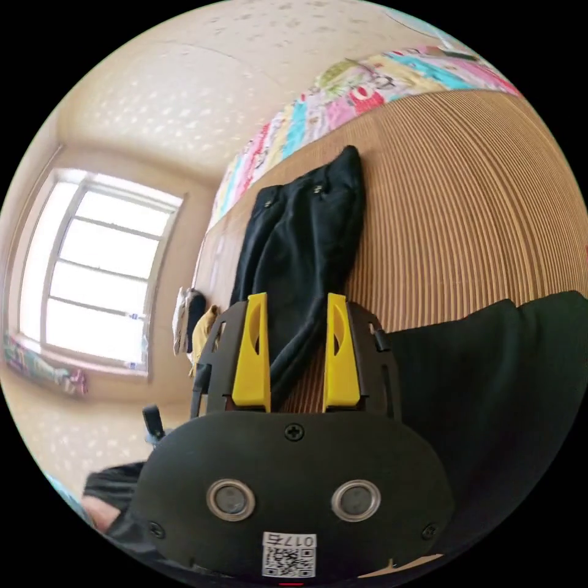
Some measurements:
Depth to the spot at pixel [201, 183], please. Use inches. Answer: Around 56.8 inches.
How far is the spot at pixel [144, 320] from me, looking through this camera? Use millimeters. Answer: Around 1244 millimeters.
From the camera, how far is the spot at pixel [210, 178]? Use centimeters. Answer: Around 142.0 centimeters.
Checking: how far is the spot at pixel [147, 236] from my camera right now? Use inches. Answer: Around 52.1 inches.
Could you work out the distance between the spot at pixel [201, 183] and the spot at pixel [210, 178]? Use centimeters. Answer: Around 12.5 centimeters.
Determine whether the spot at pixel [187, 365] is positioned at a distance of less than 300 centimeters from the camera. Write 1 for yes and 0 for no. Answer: 1
